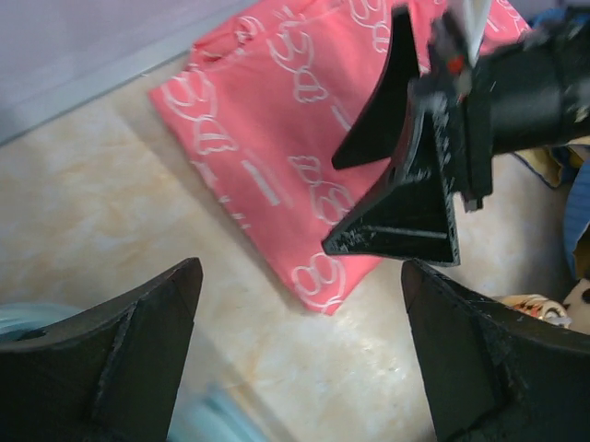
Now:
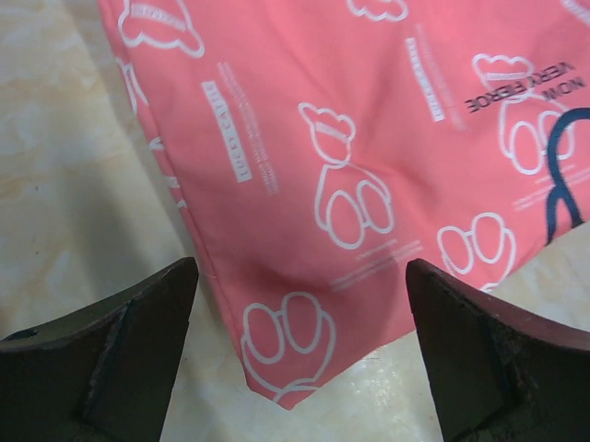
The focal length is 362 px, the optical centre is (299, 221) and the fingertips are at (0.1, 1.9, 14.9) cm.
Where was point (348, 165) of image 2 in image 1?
[321, 182]
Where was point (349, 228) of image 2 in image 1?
[332, 214]
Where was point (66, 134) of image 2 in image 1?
[162, 208]
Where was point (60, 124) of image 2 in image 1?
[157, 203]
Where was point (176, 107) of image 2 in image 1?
[233, 177]
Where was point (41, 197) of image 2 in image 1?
[160, 246]
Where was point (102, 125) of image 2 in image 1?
[180, 197]
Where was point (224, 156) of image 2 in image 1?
[262, 195]
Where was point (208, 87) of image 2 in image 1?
[245, 163]
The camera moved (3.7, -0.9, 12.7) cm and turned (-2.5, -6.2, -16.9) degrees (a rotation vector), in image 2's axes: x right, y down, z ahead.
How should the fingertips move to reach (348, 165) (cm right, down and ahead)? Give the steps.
Same point in image 1: (321, 182)
Lens distortion: small
With the camera's turn undone = (321, 182) rotated by (2.5, 6.2, 16.9) degrees = (373, 180)
Disparity in x = 373 - 348 = 25 px
Pixels from centre = 373 - 299 = 74 px
Depth = (focal length * move right - pixels from centre * move ahead) / disparity = (362 * 3.7 - 74 * 12.7) / 25 = (1339.4 - 939.8) / 25 = 399.6 / 25 = 16.0 cm
Right of the camera = (x - centre x) * depth / focal length = (348 - 299) * 16.0 / 362 = 2.2 cm
Down from the camera = (y - centre y) * depth / focal length = (165 - 221) * 16.0 / 362 = -2.5 cm
Offset = (right, down, depth) - fingertips = (2.2, -2.5, 16.0) - (0.1, 1.9, 14.9) = (2.1, -4.4, 1.1) cm
Between the fingers? no
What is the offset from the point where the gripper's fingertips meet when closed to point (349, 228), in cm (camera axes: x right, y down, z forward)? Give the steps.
Same point in image 1: (332, 214)
Lens distortion: small
With the camera's turn undone = (332, 214) rotated by (2.5, 6.2, 16.9) degrees = (375, 214)
Disparity in x = 375 - 349 = 26 px
Pixels from centre = 375 - 299 = 76 px
Depth = (focal length * move right - pixels from centre * move ahead) / disparity = (362 * 3.7 - 76 * 12.7) / 26 = (1339.4 - 965.2) / 26 = 374.2 / 26 = 14.4 cm
Right of the camera = (x - centre x) * depth / focal length = (349 - 299) * 14.4 / 362 = 2.0 cm
Down from the camera = (y - centre y) * depth / focal length = (228 - 221) * 14.4 / 362 = 0.3 cm
Offset = (right, down, depth) - fingertips = (2.0, 0.3, 14.4) - (0.1, 1.9, 14.9) = (1.9, -1.6, -0.5) cm
Between the fingers? maybe
